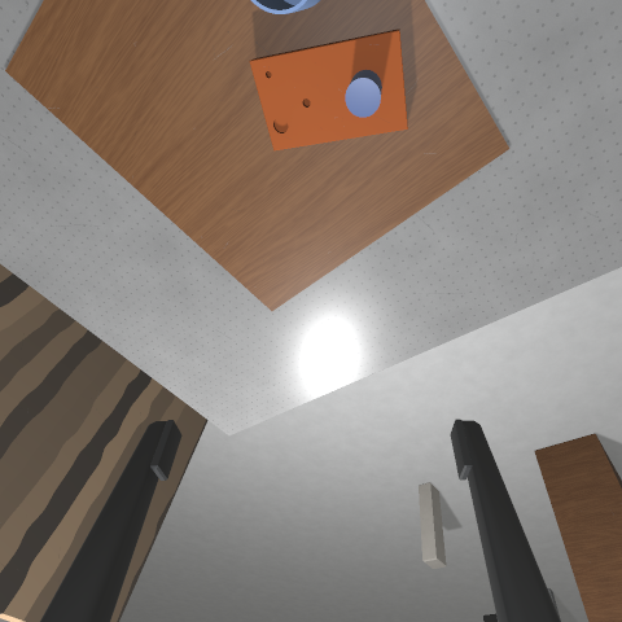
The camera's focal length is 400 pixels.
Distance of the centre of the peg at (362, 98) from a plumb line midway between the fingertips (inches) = 2
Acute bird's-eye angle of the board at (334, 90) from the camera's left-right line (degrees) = 13
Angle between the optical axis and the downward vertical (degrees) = 38
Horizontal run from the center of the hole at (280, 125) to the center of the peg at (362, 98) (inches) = 3
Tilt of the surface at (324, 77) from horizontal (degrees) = 0
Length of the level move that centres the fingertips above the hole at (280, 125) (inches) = 3
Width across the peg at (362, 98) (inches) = 1
